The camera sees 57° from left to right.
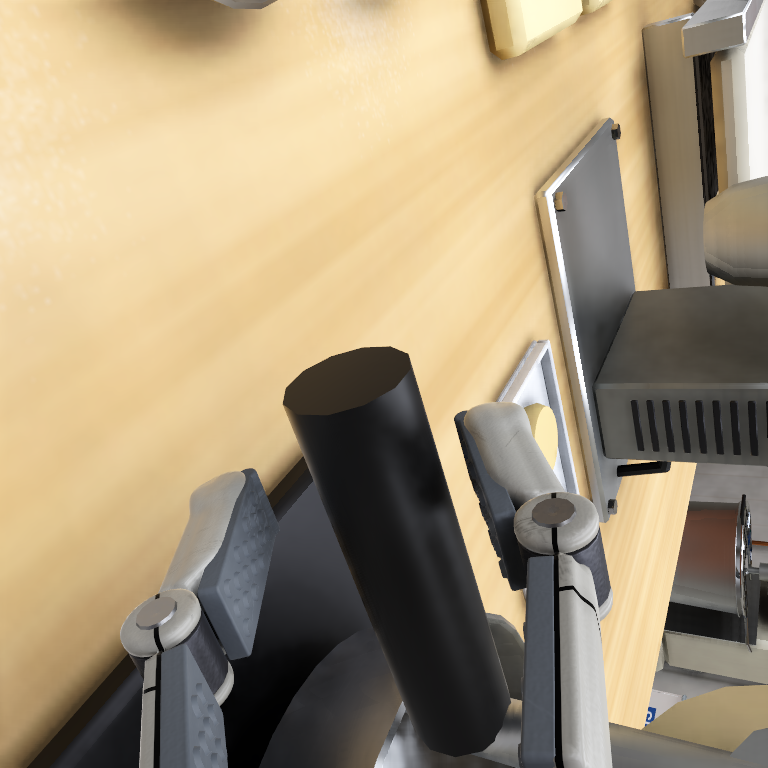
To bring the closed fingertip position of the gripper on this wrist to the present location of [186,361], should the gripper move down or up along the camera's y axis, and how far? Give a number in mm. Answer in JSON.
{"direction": "up", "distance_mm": 30}

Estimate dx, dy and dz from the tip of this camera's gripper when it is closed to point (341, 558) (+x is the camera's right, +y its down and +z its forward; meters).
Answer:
(-0.012, 0.039, 0.122)

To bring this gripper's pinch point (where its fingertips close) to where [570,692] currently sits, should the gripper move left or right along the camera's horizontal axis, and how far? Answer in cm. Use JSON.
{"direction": "right", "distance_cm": 2.3}

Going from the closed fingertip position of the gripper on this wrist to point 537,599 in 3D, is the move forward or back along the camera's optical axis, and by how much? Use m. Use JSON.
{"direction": "back", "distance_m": 0.041}

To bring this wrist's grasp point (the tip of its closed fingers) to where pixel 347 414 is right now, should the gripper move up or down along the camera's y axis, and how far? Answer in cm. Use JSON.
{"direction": "up", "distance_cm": 1.9}

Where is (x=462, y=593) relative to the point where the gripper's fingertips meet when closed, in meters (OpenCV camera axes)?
(0.019, 0.018, 0.010)

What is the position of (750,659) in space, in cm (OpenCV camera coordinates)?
(145.1, 109.1, 277.4)

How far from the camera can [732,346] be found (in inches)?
20.45

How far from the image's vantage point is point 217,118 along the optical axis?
21.5cm

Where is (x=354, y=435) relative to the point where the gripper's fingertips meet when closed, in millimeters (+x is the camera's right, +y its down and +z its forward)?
(-1, -15, -11)

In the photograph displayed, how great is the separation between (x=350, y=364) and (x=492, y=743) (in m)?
0.092

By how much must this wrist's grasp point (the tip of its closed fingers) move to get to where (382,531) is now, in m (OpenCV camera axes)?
(0.003, 0.003, -0.002)

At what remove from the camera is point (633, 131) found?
71.3 cm

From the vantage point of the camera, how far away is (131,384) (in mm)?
187

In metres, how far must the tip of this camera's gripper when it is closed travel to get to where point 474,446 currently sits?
0.023

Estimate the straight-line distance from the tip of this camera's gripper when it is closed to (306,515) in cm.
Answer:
10.9

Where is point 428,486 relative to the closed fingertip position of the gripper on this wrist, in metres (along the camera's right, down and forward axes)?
(0.011, -0.005, -0.002)

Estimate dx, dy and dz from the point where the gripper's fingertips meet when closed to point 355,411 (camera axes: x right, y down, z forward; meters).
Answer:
(-0.001, -0.019, -0.013)

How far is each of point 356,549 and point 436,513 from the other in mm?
16

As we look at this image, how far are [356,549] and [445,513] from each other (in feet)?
0.059
